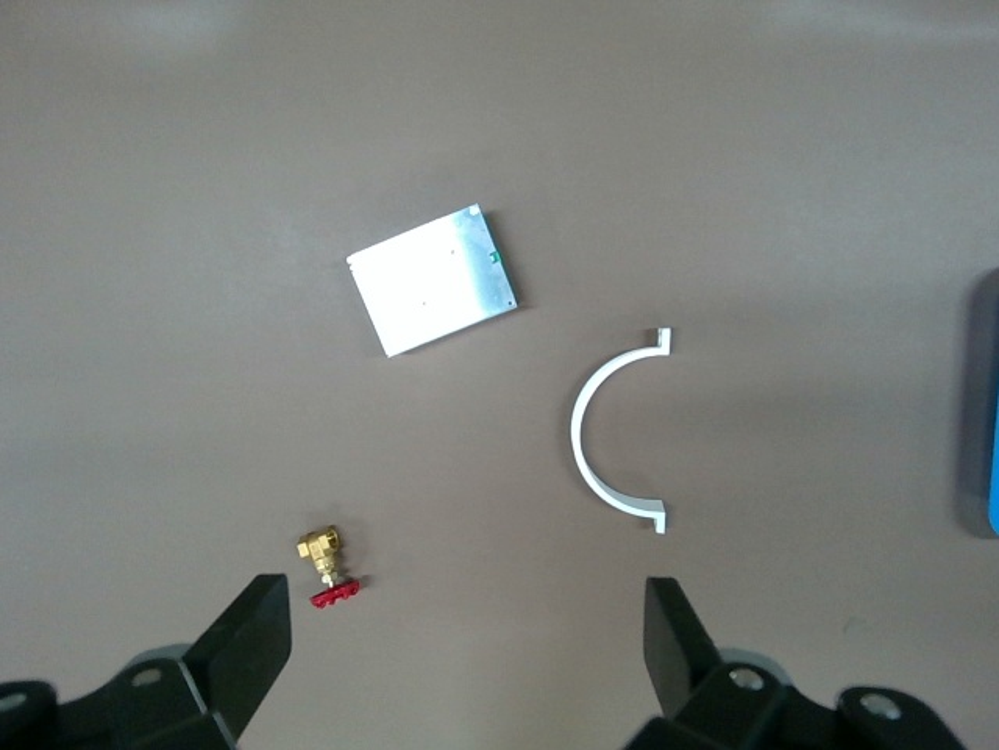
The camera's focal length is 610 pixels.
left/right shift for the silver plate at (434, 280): left by 54mm
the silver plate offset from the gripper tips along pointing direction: 398mm
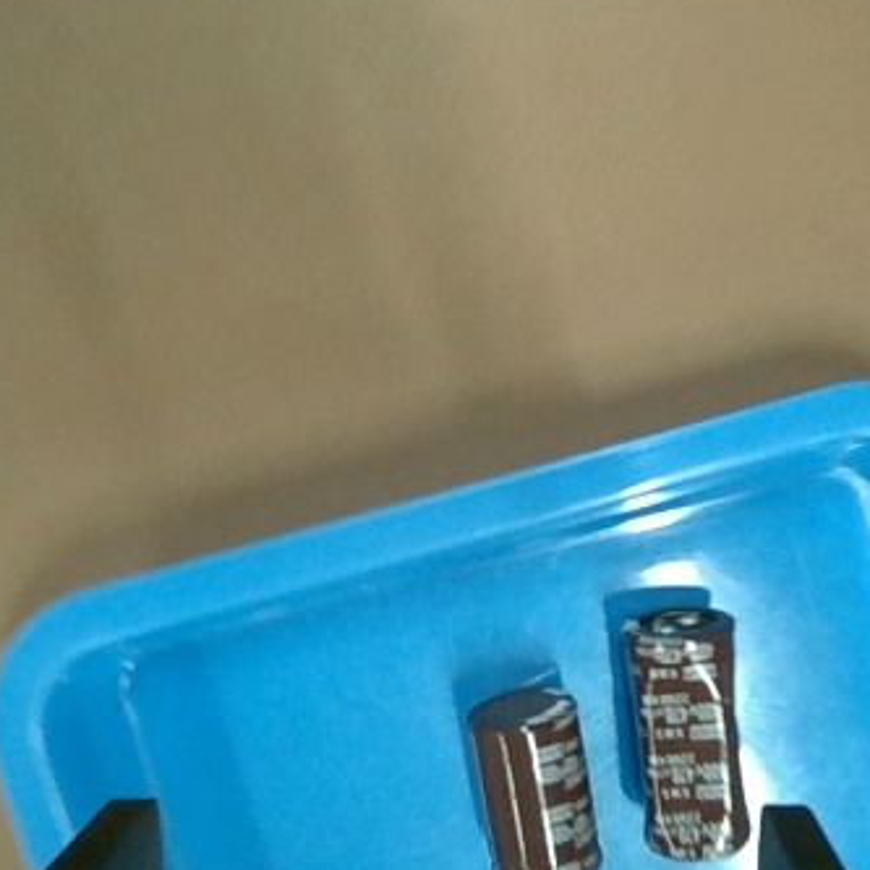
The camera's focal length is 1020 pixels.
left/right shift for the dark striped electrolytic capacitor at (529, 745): right by 12mm
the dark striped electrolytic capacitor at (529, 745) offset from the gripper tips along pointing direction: 88mm
